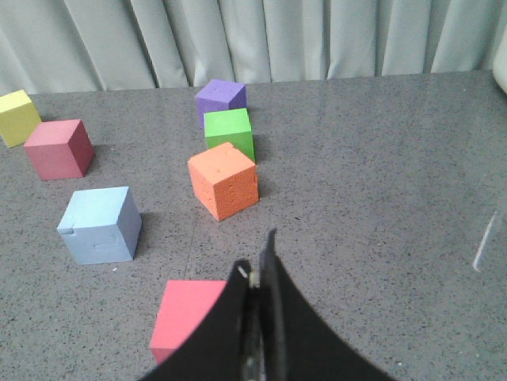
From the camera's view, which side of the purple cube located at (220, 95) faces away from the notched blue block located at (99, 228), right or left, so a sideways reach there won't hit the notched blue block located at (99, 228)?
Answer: right
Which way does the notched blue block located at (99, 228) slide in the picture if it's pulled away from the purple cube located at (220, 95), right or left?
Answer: left
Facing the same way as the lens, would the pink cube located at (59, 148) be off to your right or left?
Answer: left
